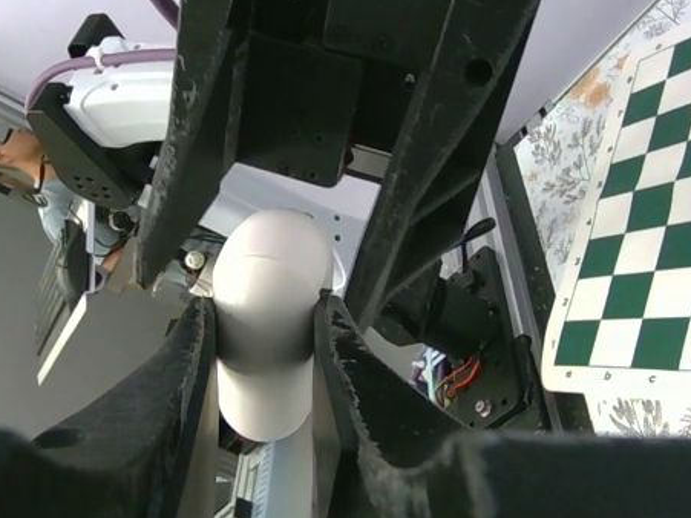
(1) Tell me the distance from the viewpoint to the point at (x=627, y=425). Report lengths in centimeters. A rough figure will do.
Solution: Its depth is about 46 cm.
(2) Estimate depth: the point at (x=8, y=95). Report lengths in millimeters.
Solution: Looks like 827 mm.
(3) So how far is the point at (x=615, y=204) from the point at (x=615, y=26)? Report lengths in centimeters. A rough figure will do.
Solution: Estimated: 29 cm.
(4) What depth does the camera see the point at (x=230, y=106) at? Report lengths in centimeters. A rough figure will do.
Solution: Its depth is about 20 cm.
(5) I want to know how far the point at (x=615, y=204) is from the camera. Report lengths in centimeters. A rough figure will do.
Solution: 57 cm, roughly.
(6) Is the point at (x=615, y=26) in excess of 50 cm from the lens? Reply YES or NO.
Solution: YES
